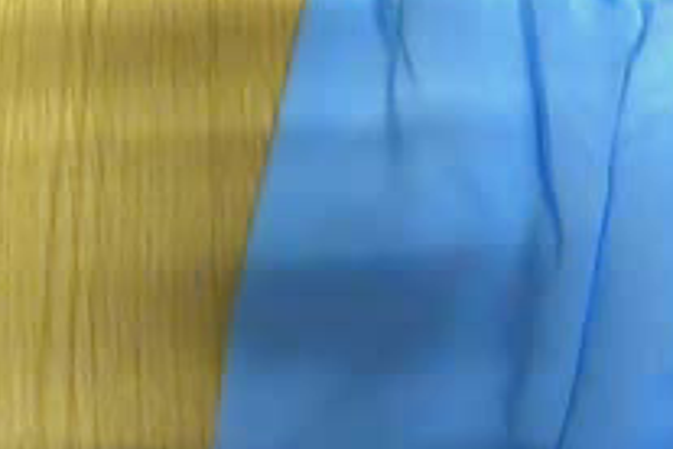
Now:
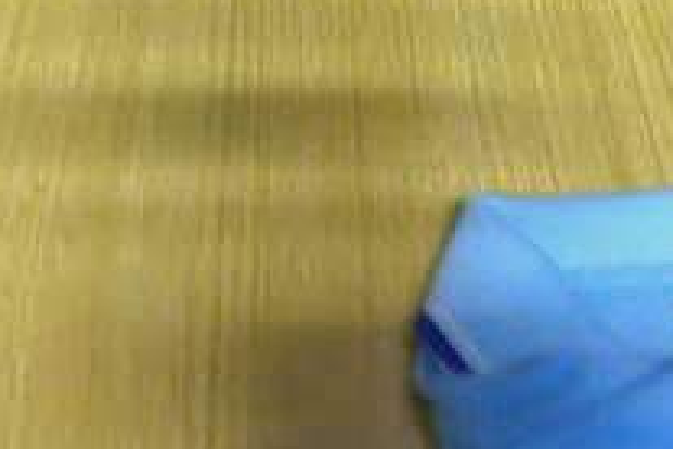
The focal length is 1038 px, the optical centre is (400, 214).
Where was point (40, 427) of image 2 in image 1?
out of view
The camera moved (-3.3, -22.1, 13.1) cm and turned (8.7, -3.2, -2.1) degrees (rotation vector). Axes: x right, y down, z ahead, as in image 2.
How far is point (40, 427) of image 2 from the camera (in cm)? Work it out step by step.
Match in image 1: out of view, so can't triangulate
Depth by eye ~ 26.5 cm
